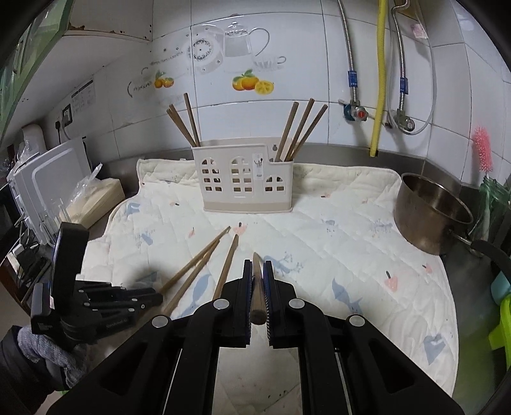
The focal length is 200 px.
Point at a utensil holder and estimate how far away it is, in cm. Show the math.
Position in the image: (240, 177)
Edge pixels: (198, 176), (292, 174)
Size in pixels = sqrt((292 - 198)^2 + (176 - 174)^2) = 94 px
Real size ≈ 18.7 cm
Distance = focal length * real size / size in pixels = 200 * 18.7 / 94 = 39.8 cm
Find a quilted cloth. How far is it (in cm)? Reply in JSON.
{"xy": [339, 247], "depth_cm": 30.1}
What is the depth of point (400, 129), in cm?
34.5
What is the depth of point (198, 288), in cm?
25.1
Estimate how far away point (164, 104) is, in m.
0.44
